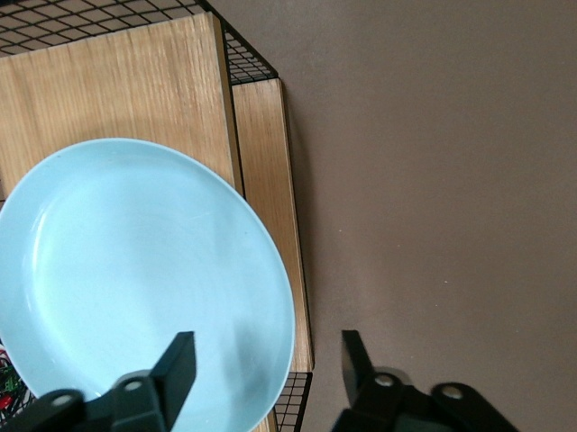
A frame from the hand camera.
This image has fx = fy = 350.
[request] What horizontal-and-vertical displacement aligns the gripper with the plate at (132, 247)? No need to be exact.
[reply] Left: 8 cm, then up: 4 cm
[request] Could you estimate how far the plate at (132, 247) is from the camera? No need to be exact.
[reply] 19 cm
